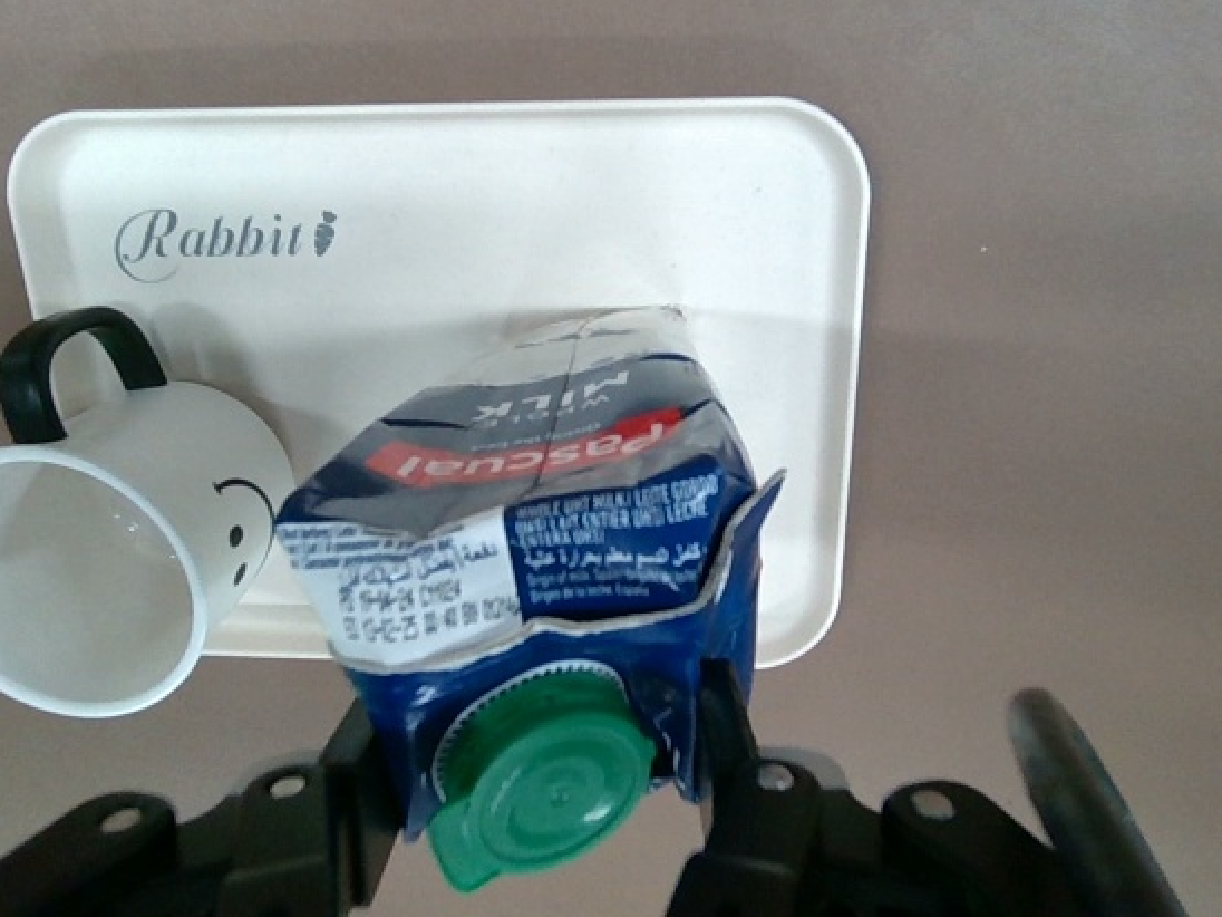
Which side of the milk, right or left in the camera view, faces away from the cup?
Right.
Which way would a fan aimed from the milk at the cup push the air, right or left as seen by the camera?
Left.
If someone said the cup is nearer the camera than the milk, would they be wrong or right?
Wrong.
